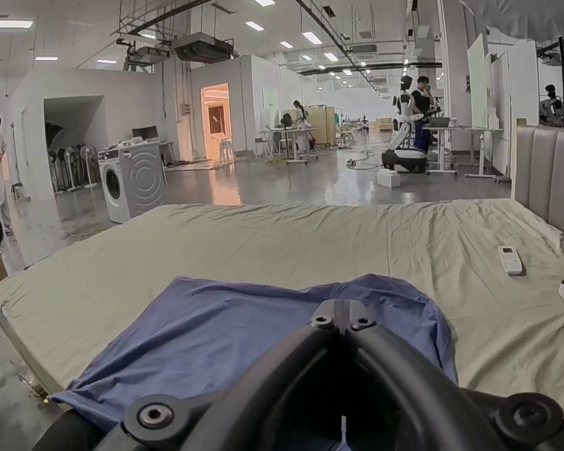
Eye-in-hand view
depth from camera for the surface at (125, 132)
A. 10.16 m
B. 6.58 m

B

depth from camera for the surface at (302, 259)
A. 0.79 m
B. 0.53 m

A

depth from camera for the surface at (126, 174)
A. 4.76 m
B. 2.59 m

B

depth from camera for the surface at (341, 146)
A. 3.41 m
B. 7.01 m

B

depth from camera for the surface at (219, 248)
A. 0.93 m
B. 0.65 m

A

